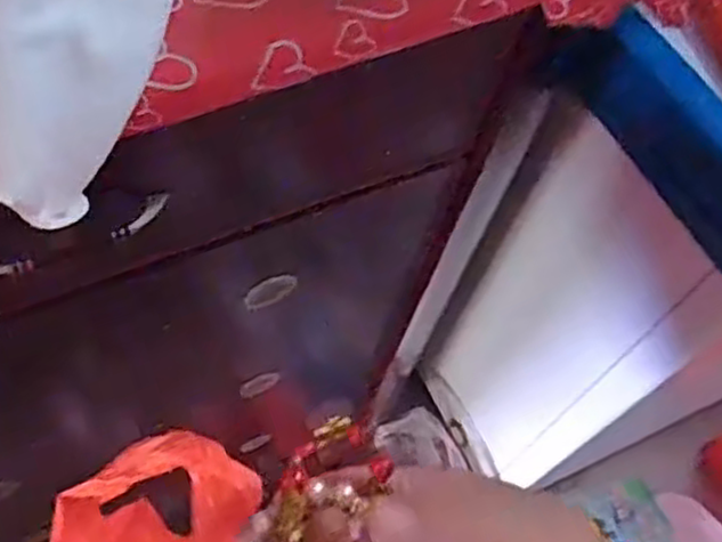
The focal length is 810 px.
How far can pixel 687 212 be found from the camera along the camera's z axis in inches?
26.88

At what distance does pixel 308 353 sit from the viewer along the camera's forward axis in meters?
1.294

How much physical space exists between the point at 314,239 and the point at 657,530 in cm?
65.5

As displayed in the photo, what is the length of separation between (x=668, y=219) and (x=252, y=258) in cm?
71.2

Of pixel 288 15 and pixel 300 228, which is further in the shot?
pixel 300 228

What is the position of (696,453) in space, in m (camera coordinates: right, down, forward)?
(0.517, 0.280, 1.326)

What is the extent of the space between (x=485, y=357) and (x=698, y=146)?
1.553 feet

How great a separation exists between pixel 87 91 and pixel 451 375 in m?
0.965

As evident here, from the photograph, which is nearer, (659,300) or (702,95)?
(702,95)

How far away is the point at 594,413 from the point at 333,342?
0.440 meters

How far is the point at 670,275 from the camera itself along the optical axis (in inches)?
28.76

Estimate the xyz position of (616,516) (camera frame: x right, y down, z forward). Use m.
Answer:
(0.367, 0.353, 1.236)

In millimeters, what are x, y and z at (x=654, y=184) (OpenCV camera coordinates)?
(245, -74, 699)

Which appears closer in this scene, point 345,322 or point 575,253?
point 575,253

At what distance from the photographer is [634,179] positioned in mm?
718

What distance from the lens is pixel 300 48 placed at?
0.366 meters

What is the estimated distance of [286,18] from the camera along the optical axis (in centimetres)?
36.6

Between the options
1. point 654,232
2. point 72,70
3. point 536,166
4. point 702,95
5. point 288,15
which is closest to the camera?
point 72,70

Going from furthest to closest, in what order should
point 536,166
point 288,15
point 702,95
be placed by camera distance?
point 536,166
point 702,95
point 288,15

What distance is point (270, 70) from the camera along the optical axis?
0.363 metres

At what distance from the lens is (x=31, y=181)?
306 mm

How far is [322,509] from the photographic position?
24.8 cm

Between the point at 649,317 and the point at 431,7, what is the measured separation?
1.579 feet
